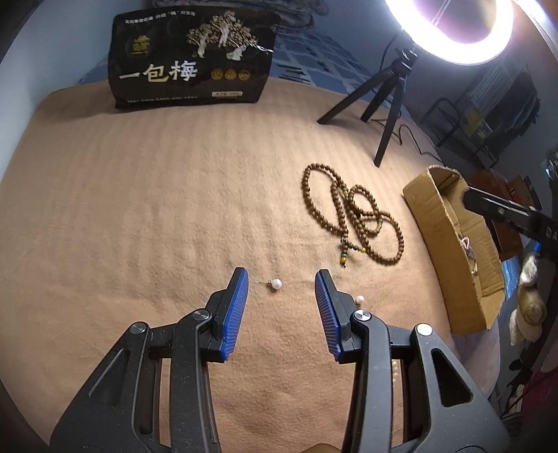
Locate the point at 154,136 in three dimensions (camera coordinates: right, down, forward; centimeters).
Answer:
(-15.8, -10.5, 22.3)

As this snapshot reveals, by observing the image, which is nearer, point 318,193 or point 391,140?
point 318,193

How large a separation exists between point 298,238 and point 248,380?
0.465ft

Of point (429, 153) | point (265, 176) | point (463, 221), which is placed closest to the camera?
point (265, 176)

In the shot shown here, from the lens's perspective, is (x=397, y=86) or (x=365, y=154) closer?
(x=397, y=86)

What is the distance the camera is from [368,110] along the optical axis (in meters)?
0.364

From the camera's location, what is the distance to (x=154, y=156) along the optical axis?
0.209 meters

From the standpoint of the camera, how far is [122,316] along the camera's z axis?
0.129m

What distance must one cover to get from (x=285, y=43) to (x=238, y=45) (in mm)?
574

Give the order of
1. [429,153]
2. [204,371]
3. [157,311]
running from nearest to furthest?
[204,371] → [157,311] → [429,153]

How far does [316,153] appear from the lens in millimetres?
286

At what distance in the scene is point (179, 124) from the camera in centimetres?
24.3

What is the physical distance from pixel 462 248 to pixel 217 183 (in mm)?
305

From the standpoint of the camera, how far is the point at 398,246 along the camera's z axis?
24.8cm

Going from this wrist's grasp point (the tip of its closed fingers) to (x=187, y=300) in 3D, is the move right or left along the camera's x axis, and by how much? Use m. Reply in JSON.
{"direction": "left", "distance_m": 0.075}

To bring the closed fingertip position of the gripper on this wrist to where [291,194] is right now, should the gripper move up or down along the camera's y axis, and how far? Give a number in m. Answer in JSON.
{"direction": "up", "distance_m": 0.062}

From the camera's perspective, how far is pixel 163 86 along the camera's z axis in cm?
22.2

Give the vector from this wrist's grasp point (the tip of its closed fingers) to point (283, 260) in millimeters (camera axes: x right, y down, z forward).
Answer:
(4, 3, 67)

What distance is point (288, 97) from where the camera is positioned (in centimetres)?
34.6

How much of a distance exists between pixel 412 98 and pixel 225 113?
2043 mm

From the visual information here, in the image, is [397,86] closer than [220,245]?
No

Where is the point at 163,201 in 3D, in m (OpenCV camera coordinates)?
(-0.114, -0.018, 0.189)

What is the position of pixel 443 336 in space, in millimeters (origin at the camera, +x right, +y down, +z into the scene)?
(229, 164, 202)

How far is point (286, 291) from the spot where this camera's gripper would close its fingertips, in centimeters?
6.1

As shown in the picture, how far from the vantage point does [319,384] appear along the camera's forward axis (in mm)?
147

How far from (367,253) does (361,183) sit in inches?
4.15

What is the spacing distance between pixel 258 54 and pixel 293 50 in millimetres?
496
